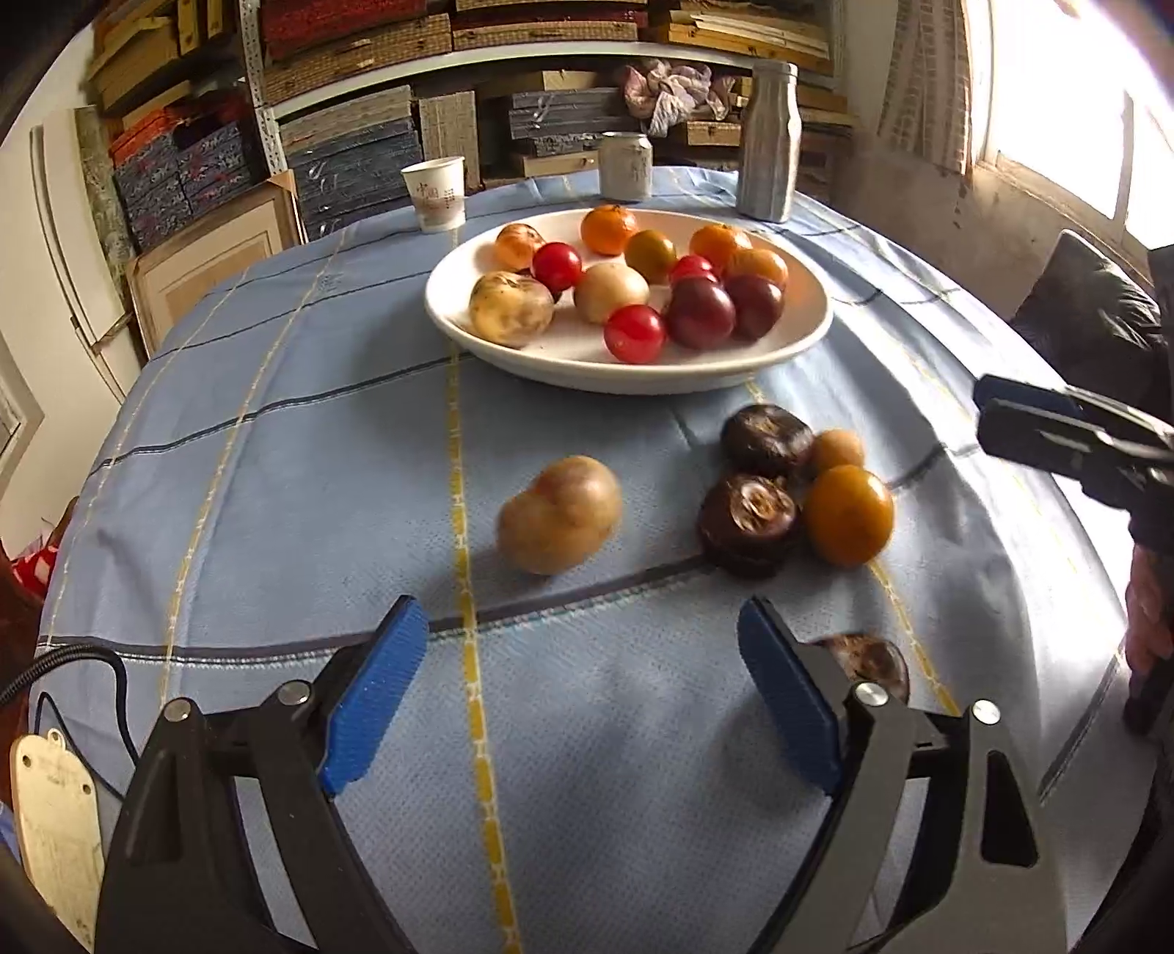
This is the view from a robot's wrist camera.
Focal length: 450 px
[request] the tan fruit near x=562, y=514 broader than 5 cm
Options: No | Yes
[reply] No
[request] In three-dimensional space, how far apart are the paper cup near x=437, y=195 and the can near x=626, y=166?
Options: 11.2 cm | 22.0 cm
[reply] 22.0 cm
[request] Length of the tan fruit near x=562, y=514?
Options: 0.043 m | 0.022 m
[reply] 0.043 m
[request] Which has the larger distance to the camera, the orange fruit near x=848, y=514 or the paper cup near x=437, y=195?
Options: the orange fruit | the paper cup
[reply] the paper cup
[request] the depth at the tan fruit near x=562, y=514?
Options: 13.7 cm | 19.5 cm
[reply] 13.7 cm
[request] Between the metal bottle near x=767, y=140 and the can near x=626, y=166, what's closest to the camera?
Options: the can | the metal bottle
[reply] the metal bottle
